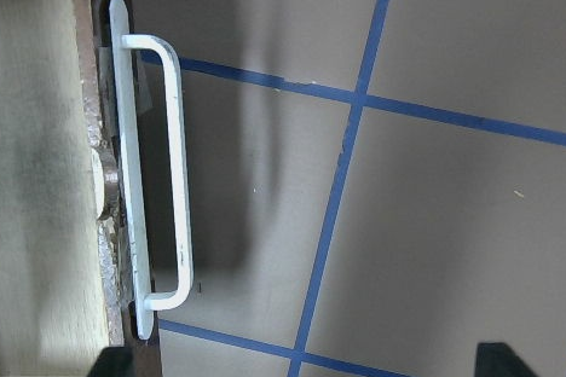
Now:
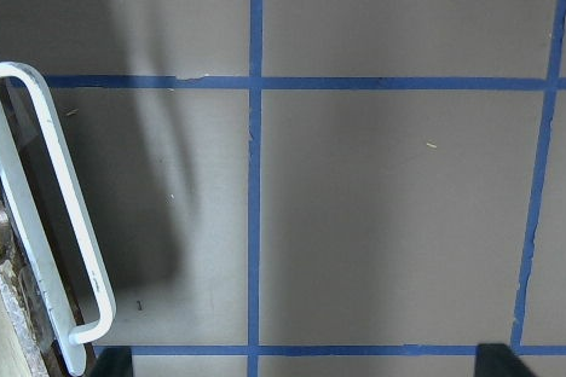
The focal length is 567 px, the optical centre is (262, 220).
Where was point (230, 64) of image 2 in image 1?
[338, 77]
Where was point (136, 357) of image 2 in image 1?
[185, 336]
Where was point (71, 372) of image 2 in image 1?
[140, 335]
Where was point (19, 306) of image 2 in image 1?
[112, 262]
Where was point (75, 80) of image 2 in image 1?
[189, 64]
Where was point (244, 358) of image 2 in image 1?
[288, 361]
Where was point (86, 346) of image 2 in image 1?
[154, 314]
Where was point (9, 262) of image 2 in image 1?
[111, 219]
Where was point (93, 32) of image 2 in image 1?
[216, 21]
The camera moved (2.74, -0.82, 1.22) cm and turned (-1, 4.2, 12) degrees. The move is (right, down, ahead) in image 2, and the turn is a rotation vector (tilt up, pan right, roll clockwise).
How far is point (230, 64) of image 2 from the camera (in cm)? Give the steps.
Match in image 1: (338, 77)
Lens distortion: small
Corrected for the turn = (338, 77) rotated by (1, -4.2, -12) degrees = (264, 59)
Parallax in x = 264 - 230 = 34 px
Pixels from centre = 264 - 262 = 2 px
Depth = (focal length · move right - pixels from centre · move ahead) / parallax = (567 · 2.74 - 2 · 1.22) / 34 = (1553.58 - 2.44) / 34 = 1551.14 / 34 = 45.6 cm
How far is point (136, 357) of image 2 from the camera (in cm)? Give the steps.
Match in image 1: (185, 336)
Lens distortion: small
Corrected for the turn = (185, 336) rotated by (1, -4.2, -12) degrees = (168, 345)
Parallax in x = 168 - 136 = 32 px
Pixels from centre = 168 - 262 = -94 px
Depth = (focal length · move right - pixels from centre · move ahead) / parallax = (567 · 2.74 - (-94) · 1.22) / 32 = (1553.58 - (-114.68)) / 32 = 1668.26 / 32 = 52.1 cm
